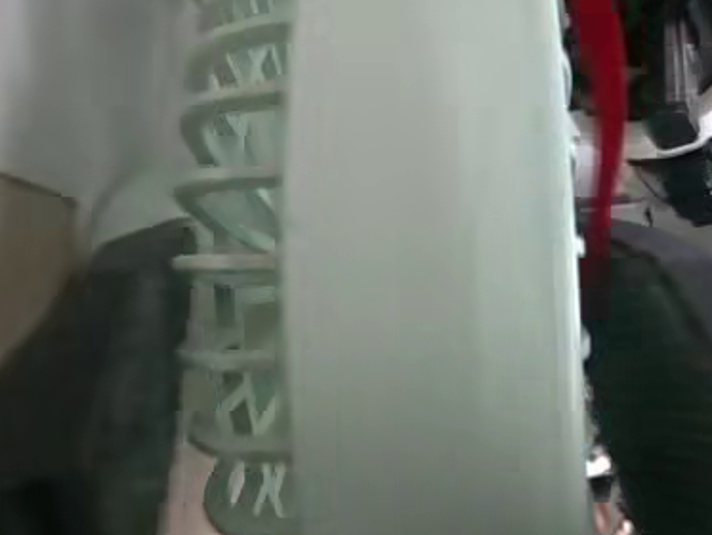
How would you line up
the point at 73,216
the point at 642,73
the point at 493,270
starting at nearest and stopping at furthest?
the point at 493,270
the point at 73,216
the point at 642,73

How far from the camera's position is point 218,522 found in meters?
0.08

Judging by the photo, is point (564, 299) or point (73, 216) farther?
point (73, 216)

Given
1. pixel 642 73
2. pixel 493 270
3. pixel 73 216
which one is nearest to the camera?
pixel 493 270

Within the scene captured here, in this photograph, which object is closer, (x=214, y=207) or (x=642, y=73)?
(x=214, y=207)

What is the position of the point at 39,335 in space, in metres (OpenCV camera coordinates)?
(-0.034, 0.007, 0.082)

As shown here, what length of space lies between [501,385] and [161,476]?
42mm

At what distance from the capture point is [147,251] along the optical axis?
89 mm

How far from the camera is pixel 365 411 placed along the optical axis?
0.212 feet

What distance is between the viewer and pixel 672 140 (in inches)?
8.18

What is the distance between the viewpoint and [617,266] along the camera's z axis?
7.9cm

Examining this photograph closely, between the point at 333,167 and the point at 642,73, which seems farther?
the point at 642,73

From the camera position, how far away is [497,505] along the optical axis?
2.52 inches

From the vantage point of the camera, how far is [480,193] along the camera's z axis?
0.206ft

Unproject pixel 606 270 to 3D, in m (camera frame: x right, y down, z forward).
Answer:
(0.026, 0.000, 0.080)

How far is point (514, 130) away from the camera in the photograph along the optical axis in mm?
63

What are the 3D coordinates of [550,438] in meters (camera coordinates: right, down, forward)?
(0.016, 0.014, 0.063)

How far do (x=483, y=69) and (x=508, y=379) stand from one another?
2.6 centimetres

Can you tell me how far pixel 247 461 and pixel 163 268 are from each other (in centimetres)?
2.3

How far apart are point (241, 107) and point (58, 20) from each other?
63 mm

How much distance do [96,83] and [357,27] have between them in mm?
78

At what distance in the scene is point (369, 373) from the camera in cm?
6.4
